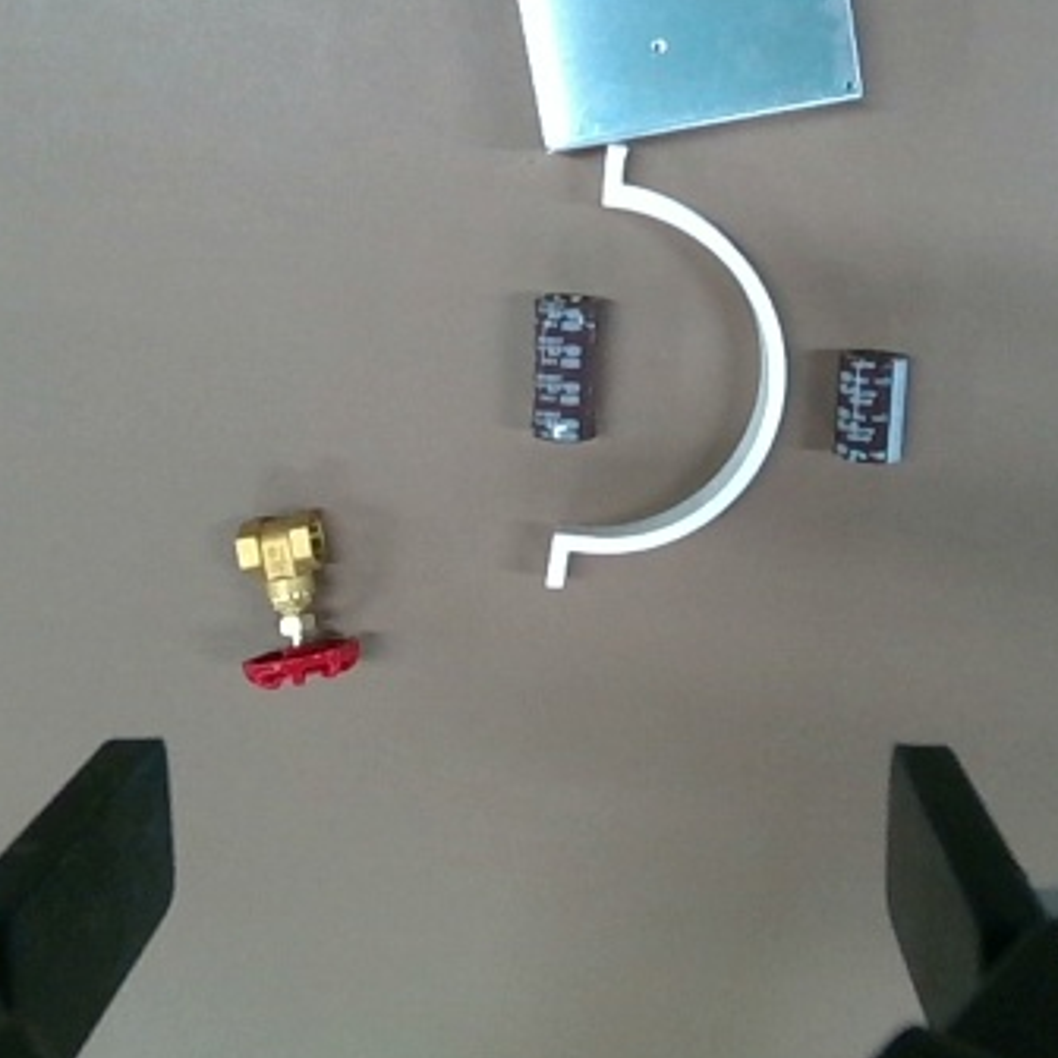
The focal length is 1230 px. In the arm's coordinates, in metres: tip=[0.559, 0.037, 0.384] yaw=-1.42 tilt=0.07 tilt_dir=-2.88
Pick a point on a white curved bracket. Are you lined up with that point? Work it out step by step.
White curved bracket: at (681, 517)
Spot straight below the gripper: (574, 365)
Gap right in the image ≈ 0.045 m
Gap up in the image ≈ -0.072 m
Image right, in the arm's axes = (cos(yaw), sin(yaw)) = (cos(-1.42), sin(-1.42)) = (0.150, -0.989)
Image up, in the arm's axes = (-sin(yaw), cos(yaw)) = (0.989, 0.150)
Move = gap right × image right + gap up × image up = 0.045 × (0.150, -0.989) + (-0.072) × (0.989, 0.150) = (-0.064, -0.055) m
New position = tip + move = (0.559, 0.037) + (-0.064, -0.055) = (0.495, -0.018) m
Distance to move = √((-0.064)² + (-0.055)²) = 0.084 m
Lined up (within 0.02 m)? 0.084 ≥ 0.02, so no
